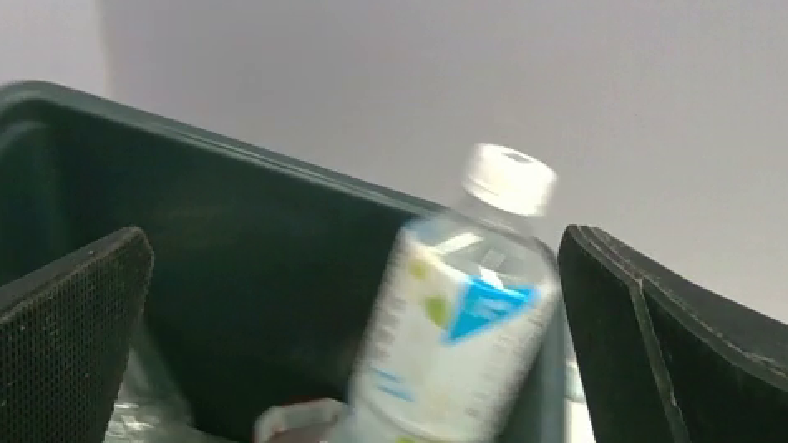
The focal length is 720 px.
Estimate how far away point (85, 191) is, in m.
0.350
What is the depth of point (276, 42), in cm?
47.7
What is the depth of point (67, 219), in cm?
36.4
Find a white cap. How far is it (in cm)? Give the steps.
Position in the image: (511, 180)
Endpoints: (470, 166), (550, 195)
Apparent size = √((550 − 470)² + (195 − 166)²) = 85 px
Actual size ≈ 3.2 cm
Depth = focal length × actual size / apparent size = 720 × 3.2 / 85 = 27.1 cm
